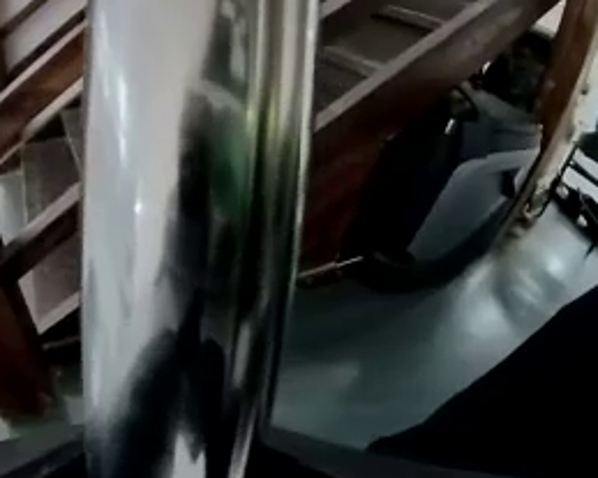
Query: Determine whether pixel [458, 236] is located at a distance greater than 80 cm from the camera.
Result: Yes.
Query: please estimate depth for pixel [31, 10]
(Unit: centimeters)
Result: Approx. 109.3 cm.
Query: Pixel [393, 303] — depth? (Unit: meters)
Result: Approx. 1.440 m.
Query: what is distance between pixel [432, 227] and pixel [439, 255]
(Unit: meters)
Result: Approx. 0.171 m.
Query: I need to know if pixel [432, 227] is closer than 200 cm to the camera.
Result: Yes.
